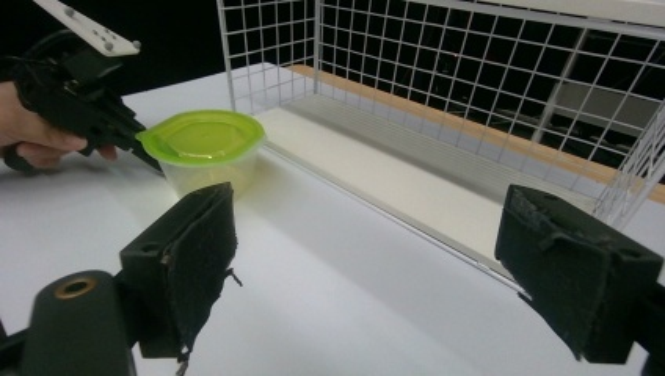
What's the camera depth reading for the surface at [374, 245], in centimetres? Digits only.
30

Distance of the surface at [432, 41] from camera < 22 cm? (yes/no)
No.

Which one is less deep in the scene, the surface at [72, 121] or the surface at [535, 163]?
surface at [72, 121]

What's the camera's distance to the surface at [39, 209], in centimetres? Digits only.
31

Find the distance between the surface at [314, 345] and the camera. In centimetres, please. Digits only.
22

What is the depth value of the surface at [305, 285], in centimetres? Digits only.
26

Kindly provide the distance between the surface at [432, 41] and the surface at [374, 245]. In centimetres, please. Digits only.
34

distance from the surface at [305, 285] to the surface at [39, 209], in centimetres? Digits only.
26

